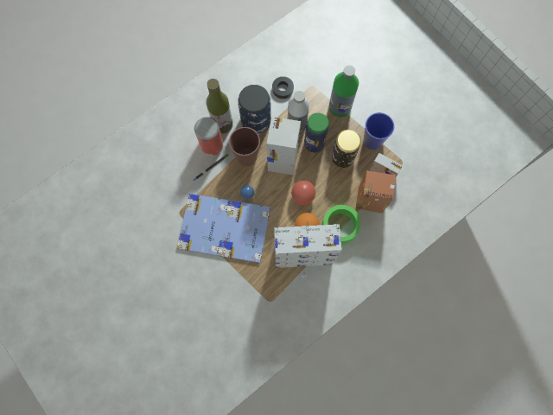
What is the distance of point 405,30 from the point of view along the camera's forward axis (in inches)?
60.56

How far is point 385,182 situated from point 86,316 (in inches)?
33.52

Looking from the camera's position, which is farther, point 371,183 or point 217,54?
point 217,54

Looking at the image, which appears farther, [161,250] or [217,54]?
[217,54]

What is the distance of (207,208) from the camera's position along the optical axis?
4.509 feet

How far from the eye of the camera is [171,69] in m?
2.385

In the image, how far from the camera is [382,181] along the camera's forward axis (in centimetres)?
126.5

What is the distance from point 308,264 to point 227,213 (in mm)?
264

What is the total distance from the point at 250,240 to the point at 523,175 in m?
1.492

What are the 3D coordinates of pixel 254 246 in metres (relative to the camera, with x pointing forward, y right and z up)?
(1.345, -0.060, -0.106)

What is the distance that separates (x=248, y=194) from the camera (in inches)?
53.48

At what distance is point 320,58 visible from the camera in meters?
1.513

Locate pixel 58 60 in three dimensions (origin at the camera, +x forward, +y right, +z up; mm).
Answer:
(2399, -1051, 706)

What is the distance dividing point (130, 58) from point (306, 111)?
1399mm

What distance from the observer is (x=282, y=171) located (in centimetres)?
139.8

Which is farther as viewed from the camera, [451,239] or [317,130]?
[451,239]

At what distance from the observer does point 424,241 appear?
1.359 m
